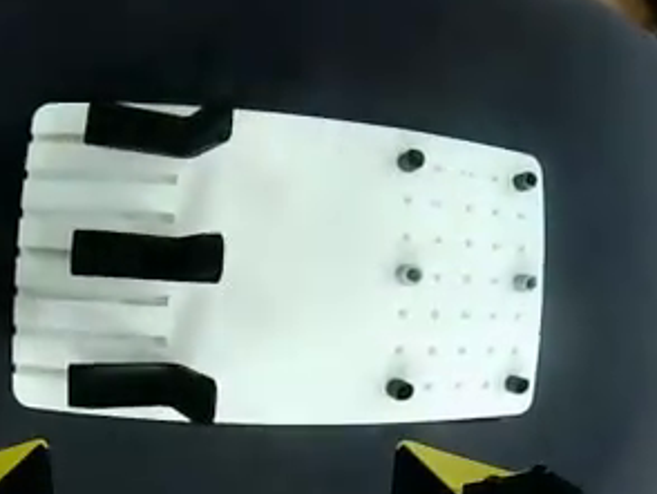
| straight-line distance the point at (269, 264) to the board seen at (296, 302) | 2.3 cm |
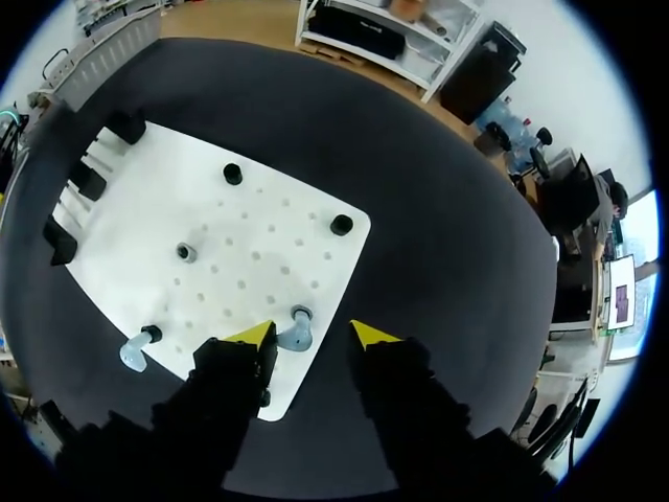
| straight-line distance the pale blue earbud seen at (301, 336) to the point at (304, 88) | 21.7 cm |
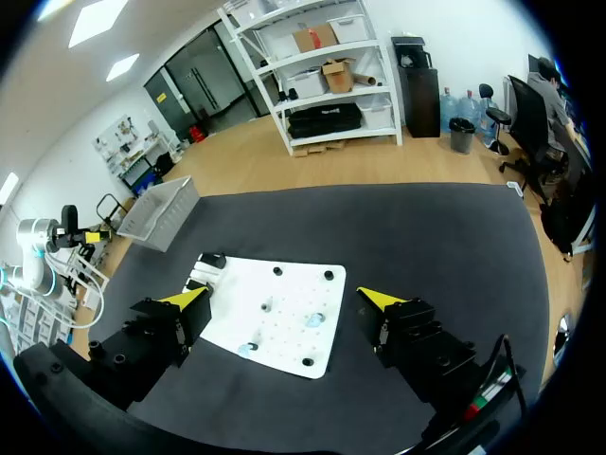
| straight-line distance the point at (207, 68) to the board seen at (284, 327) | 430.5 cm |
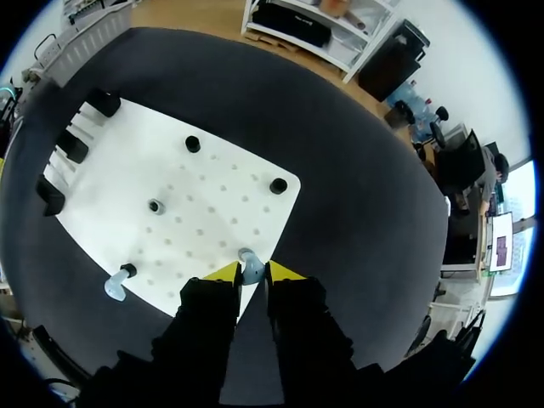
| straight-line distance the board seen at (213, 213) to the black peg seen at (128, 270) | 8.7 cm |
